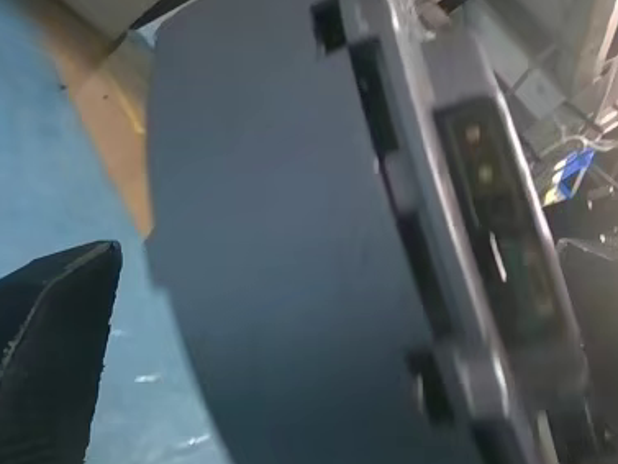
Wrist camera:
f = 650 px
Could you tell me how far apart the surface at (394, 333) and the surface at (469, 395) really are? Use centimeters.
About 1 cm.
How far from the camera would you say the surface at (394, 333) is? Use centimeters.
About 7 cm.
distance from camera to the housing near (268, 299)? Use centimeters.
About 8 cm.
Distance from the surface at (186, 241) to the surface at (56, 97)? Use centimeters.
About 42 cm.
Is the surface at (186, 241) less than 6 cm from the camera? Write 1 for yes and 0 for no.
0
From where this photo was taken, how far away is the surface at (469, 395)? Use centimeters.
About 7 cm.
